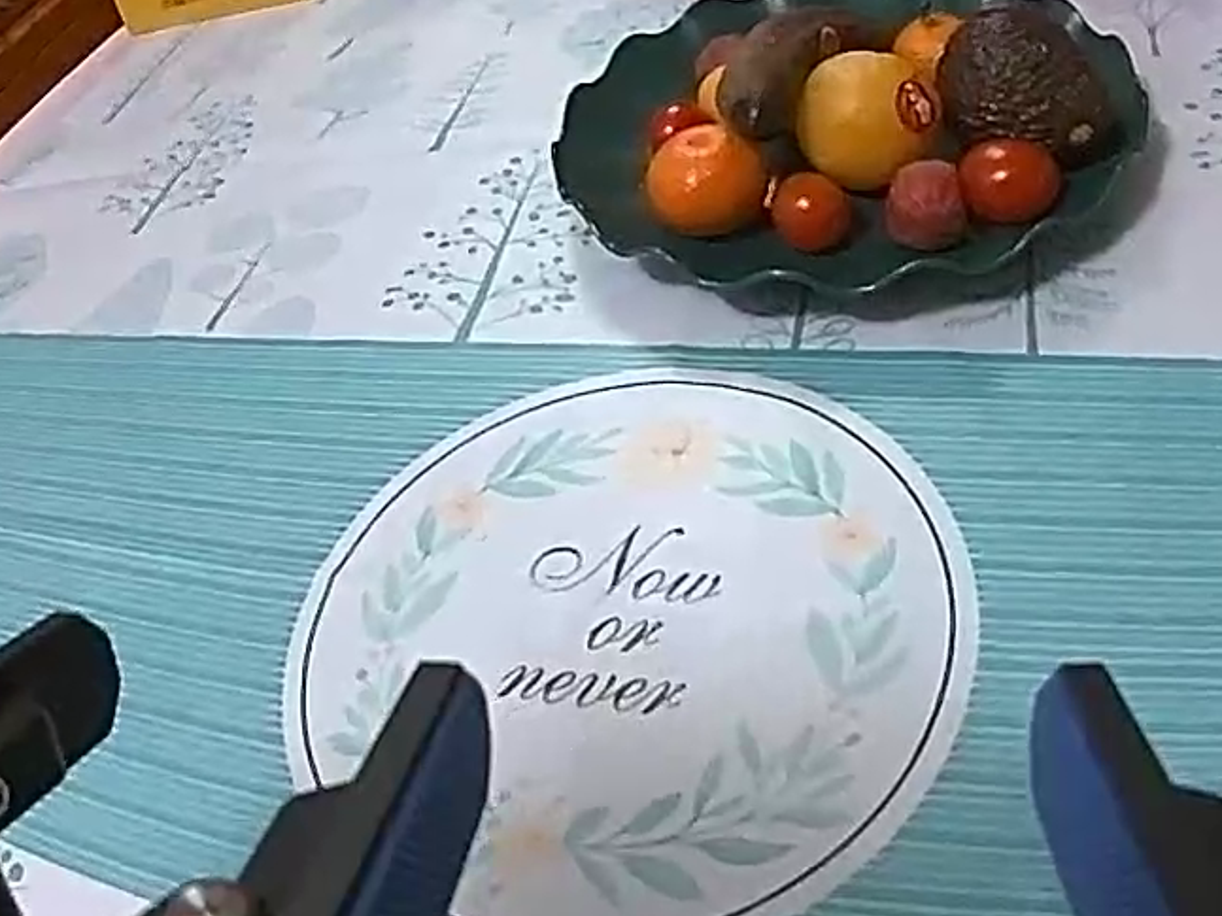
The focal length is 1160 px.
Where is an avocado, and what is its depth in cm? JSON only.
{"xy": [1020, 76], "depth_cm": 40.6}
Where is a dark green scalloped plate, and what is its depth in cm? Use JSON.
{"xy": [601, 153], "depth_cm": 47.2}
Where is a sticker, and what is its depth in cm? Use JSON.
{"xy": [707, 597], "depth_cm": 32.6}
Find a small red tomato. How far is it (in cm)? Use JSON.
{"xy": [1011, 180], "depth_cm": 40.1}
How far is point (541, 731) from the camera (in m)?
0.301
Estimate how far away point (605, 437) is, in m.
0.377
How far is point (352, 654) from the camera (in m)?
0.326
